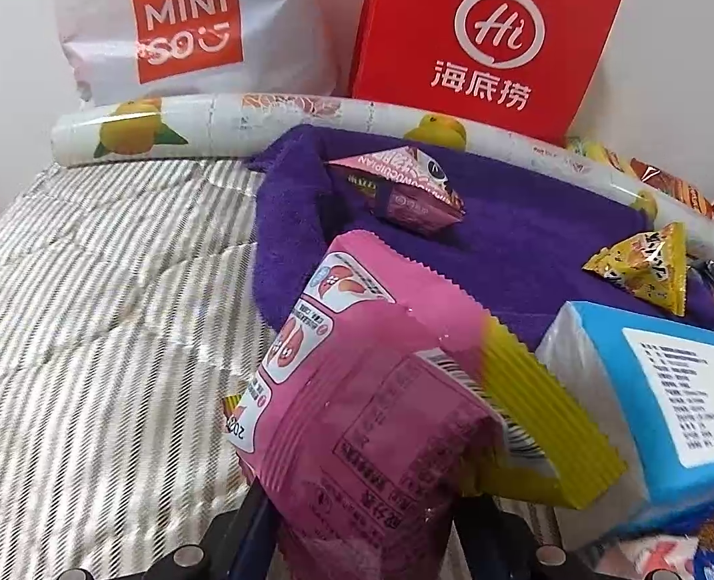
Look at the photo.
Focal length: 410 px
From the viewpoint of this photo, the spot at pixel column 529, row 237 is 300 millimeters away.
From the viewpoint of this photo, the magenta snack packet at column 367, row 416 is 77 millimeters away.
From the viewpoint of this photo, the yellow ridged packet at column 549, row 437 is 67 millimeters away.
From the viewpoint of this photo, the striped bedcover at column 41, row 377 is 145 millimeters away.
From the viewpoint of this photo, the pink triangular packet at column 408, row 191 is 229 millimeters away.
From the viewpoint of this photo, the spot at pixel column 285, row 455 is 83 millimeters away.
The depth of the spot at pixel column 454, row 165 is 322 millimeters.
The striped bedcover at column 41, row 377 lies at a distance from the pink triangular packet at column 408, row 191 of about 213 millimeters.
